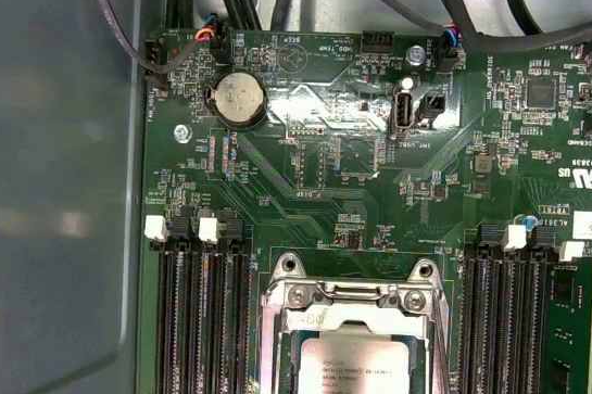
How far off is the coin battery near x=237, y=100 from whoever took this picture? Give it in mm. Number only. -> 171
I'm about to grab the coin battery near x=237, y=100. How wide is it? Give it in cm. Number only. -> 2
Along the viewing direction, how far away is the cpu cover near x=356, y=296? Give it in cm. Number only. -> 17
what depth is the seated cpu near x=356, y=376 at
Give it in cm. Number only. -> 17
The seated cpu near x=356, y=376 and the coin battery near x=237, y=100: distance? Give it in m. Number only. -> 0.12
